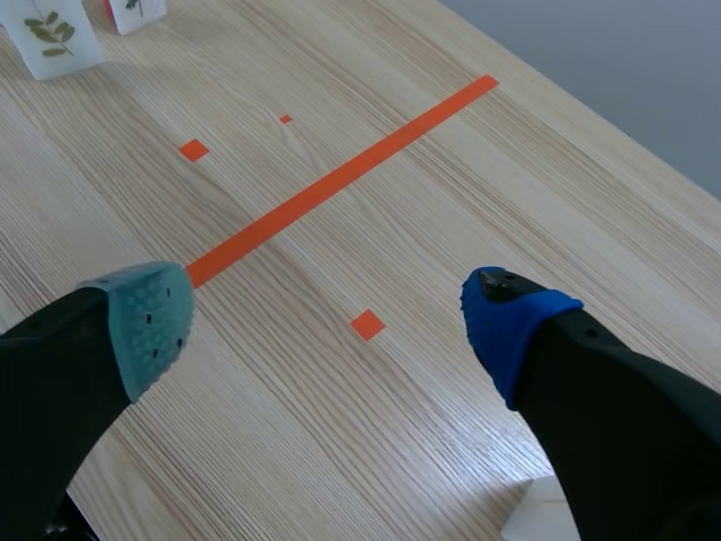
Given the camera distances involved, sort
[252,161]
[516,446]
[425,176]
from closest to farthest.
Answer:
[516,446], [252,161], [425,176]

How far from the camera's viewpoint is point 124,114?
0.387 meters

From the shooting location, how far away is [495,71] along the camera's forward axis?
0.509m

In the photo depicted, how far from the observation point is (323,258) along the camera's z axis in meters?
0.352

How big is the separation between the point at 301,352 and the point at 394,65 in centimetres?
33.6

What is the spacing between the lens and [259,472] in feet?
0.892

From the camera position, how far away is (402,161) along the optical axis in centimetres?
41.6

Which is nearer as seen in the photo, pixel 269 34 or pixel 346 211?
pixel 346 211

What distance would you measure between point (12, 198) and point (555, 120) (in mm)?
517

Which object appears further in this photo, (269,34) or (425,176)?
(269,34)

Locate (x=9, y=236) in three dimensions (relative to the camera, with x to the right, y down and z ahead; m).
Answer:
(-0.260, -0.024, 0.316)

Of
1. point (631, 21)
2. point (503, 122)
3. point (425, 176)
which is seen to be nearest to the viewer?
point (425, 176)

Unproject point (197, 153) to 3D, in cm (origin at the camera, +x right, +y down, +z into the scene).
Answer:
(-14.7, -9.9, 37.9)

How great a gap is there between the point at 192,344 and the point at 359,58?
1.146 ft

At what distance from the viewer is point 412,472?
28.7cm

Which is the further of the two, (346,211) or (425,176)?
(425,176)

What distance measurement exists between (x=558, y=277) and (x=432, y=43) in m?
0.314

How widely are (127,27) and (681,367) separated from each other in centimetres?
59.9

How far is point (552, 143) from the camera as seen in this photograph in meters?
0.467

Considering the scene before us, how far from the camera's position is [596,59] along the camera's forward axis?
98.0 centimetres

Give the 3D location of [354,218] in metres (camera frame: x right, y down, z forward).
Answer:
(-0.011, -0.043, 0.375)

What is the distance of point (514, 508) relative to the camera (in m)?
0.287

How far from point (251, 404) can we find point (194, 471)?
0.051m
